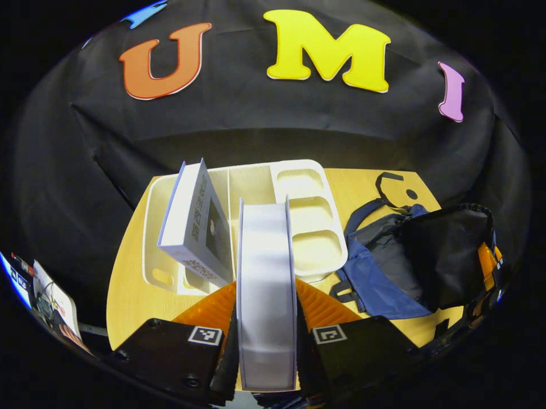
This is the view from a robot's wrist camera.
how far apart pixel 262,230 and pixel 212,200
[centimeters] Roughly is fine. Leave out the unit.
18
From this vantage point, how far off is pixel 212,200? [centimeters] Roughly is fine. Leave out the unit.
29
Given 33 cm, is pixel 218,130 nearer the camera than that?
No
